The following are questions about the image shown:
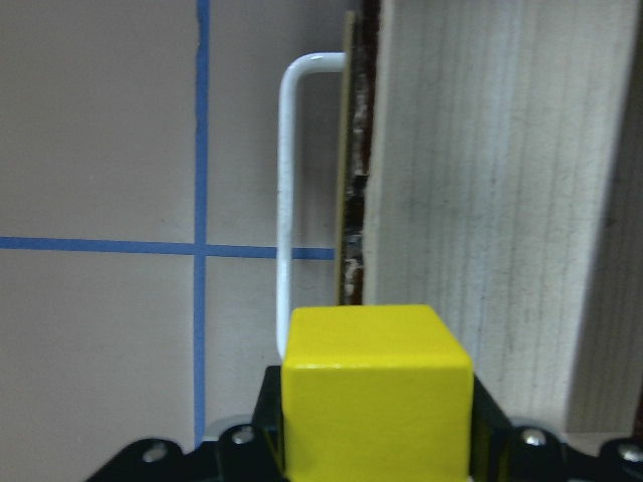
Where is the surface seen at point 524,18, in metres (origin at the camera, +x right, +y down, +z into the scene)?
(0.111, -0.125, 0.258)

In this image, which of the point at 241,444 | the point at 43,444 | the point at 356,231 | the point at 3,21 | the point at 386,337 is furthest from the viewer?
the point at 43,444

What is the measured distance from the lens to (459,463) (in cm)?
12.3

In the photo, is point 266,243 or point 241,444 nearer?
point 241,444

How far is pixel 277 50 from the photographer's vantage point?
0.37m

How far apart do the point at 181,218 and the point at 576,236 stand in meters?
0.29

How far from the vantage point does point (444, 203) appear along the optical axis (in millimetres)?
278

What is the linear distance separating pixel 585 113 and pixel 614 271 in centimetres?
9.9

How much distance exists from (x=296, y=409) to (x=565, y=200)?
0.754 feet

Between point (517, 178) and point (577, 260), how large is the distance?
0.07m

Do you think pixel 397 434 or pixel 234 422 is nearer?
pixel 397 434

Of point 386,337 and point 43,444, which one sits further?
point 43,444

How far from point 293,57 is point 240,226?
0.14 m

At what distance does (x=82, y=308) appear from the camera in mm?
397

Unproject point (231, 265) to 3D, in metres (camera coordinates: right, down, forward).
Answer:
(-0.079, 0.020, 0.398)

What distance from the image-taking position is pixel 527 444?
107 millimetres

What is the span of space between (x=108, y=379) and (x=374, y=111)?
34.6 centimetres

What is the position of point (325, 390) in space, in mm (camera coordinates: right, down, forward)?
(0, 37, 117)

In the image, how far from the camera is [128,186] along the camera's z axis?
0.38 meters

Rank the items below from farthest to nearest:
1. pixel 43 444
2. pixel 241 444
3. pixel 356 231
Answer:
pixel 43 444
pixel 356 231
pixel 241 444

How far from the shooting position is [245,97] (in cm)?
37.4

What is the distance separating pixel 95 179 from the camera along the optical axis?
14.90 inches

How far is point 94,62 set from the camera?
362 millimetres
